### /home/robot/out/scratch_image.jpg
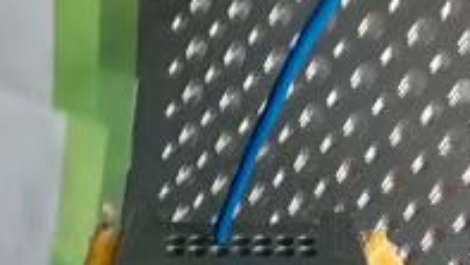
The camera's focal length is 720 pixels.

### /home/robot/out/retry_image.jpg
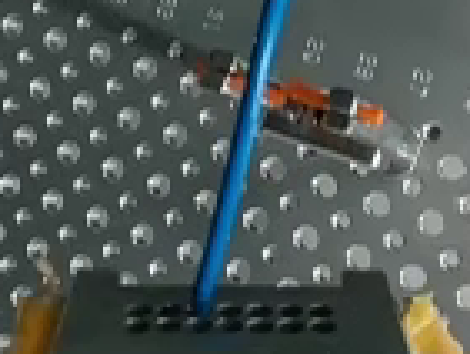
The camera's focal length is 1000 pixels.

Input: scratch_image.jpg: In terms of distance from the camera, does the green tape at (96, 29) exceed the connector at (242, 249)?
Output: Yes
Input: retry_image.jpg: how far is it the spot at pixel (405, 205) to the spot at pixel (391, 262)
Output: Approximately 0.020 m.
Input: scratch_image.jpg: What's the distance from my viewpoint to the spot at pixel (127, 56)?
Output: It's roughly 0.348 m from the lens.
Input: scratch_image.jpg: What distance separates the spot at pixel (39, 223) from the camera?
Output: Around 0.396 m.
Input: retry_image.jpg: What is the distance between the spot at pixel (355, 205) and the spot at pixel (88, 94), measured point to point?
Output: 0.112 m or so.
